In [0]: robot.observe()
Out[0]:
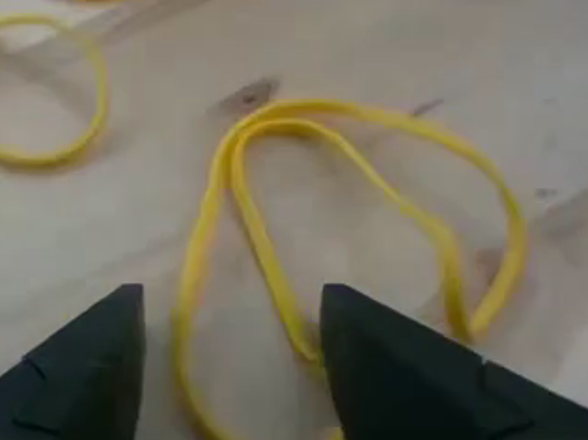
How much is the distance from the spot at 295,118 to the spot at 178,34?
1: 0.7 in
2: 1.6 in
2
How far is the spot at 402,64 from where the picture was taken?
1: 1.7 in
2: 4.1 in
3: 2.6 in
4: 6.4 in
4
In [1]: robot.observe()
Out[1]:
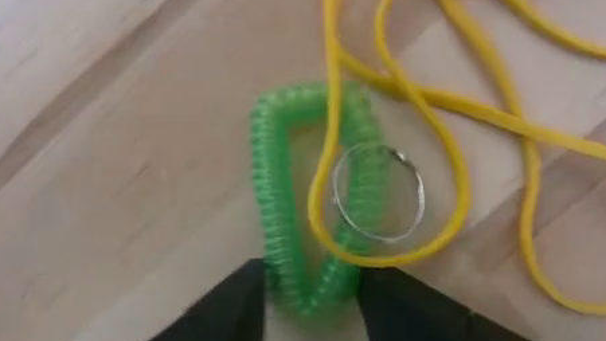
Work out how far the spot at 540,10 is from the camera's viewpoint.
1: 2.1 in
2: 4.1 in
2
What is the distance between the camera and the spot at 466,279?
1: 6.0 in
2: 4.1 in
2
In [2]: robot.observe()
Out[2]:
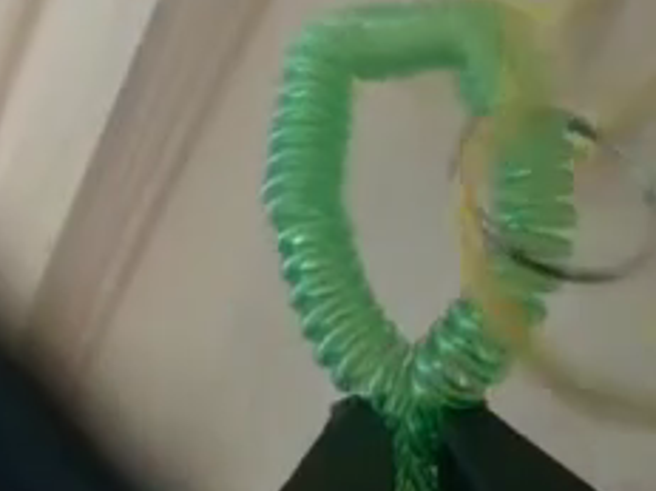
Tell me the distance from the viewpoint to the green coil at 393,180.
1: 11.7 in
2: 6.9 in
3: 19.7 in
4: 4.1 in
2
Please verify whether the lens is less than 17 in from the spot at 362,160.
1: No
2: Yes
2
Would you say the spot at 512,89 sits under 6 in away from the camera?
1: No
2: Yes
2
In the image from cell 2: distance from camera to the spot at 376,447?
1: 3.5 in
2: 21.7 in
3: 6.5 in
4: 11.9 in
1
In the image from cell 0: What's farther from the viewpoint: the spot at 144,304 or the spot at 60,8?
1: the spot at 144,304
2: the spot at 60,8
2
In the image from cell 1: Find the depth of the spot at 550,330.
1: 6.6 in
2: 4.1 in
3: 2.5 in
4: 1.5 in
2
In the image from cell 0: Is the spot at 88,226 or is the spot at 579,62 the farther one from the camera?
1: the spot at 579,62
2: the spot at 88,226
1
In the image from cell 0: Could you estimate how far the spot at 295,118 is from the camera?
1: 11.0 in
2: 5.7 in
2
